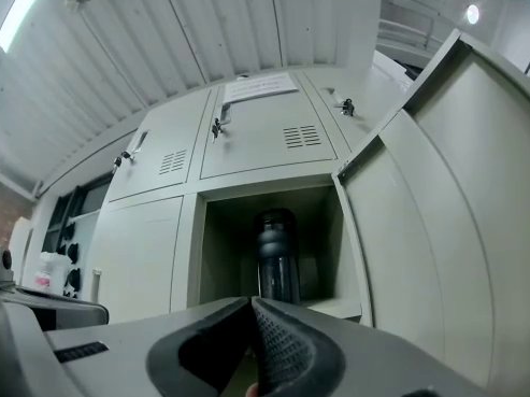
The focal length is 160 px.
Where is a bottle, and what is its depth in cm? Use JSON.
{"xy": [277, 256], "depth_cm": 29.6}
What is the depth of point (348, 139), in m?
0.279
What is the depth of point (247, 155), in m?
0.312
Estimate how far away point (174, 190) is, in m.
0.317
